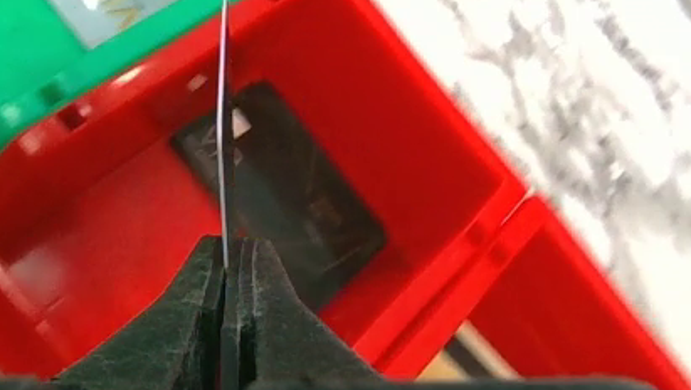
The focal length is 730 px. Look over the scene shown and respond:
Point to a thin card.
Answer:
[224,115]

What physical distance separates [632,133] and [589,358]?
0.187 metres

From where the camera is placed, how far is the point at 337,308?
0.993ft

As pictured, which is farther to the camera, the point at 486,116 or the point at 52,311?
the point at 486,116

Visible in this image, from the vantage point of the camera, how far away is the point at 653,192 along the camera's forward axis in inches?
16.90

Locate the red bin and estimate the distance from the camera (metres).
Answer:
(390,115), 0.288 metres

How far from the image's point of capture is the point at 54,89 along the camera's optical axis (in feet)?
0.677

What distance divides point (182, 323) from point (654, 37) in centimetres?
45.5

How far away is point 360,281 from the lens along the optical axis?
1.023 feet

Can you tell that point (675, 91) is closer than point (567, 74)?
No

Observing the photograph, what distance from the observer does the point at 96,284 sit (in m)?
0.269

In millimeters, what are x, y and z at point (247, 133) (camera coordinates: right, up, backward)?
(-43, 27, -312)

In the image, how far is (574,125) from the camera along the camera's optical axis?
0.419m

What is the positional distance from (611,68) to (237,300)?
39.3 cm

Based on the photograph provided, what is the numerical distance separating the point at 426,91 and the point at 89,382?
213mm

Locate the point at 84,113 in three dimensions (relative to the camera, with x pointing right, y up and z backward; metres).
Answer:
(-0.077, 0.024, -0.207)

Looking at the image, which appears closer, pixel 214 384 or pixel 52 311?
pixel 214 384

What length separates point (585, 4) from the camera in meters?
0.458

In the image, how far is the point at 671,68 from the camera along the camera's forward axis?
1.560 feet
